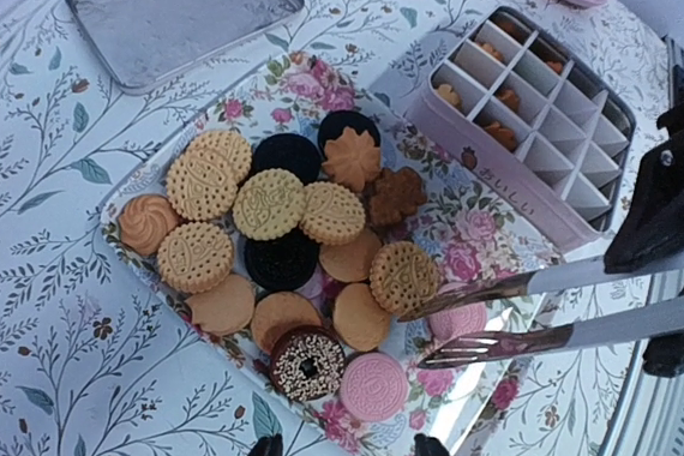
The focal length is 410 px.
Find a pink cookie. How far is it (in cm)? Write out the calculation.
Position in the image: (373, 384)
Edges: (363, 421), (385, 356)
Size in the image = sqrt((385 - 363)^2 + (421 - 356)^2) = 69 px
Real size ≈ 4.3 cm
Distance from the camera = focal length * real size / size in the image = 410 * 4.3 / 69 = 25.6 cm
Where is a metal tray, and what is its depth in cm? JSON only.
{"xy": [153, 22], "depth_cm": 30.3}
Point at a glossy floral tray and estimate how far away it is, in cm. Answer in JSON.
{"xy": [475, 235], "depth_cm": 30.0}
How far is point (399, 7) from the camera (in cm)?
37.1
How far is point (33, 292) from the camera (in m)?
0.220
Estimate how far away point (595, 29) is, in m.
0.465
